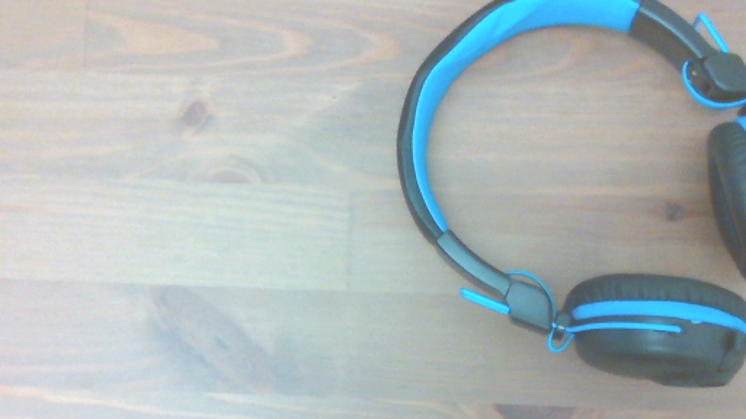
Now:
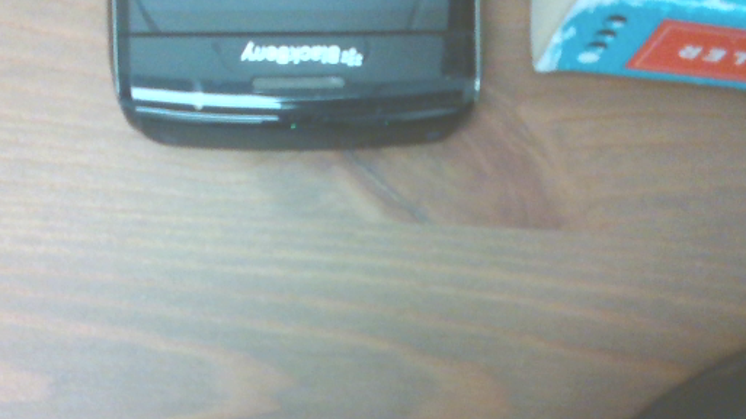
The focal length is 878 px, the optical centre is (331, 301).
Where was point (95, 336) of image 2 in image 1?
[236, 24]
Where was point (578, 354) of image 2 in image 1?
[428, 29]
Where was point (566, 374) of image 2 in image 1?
[424, 37]
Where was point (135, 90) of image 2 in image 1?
out of view
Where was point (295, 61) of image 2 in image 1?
out of view
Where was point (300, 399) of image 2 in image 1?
[317, 48]
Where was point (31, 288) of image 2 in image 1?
[212, 5]
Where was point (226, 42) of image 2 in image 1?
out of view
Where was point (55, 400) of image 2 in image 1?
[221, 49]
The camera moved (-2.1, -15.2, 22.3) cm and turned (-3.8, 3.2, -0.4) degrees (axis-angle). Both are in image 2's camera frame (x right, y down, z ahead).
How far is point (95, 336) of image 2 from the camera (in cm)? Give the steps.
In image 1: (236, 24)
Lens distortion: small
Without the rotation = (236, 24) rotated by (3.8, -3.2, 0.4) degrees = (185, -45)
Disparity in y = -45 − 336 = -381 px
Pixels from centre = -45 − 301 = -346 px
Depth = (focal length × move down − pixels from centre × move ahead) ÷ disparity = (878 × (-15.2) − (-346) × 22.3) ÷ (-381) = (-13345.6 − (-7715.8)) ÷ (-381) = -5629.8 ÷ (-381) = 14.8 cm
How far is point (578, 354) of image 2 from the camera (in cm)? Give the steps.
In image 1: (428, 29)
Lens distortion: small
Without the rotation = (428, 29) rotated by (3.8, -3.2, 0.4) degrees = (382, -34)
Disparity in y = -34 − 354 = -388 px
Pixels from centre = -34 − 301 = -335 px
Depth = (focal length × move down − pixels from centre × move ahead) ÷ disparity = (878 × (-15.2) − (-335) × 22.3) ÷ (-388) = (-13345.6 − (-7470.5)) ÷ (-388) = -5875.1 ÷ (-388) = 15.1 cm
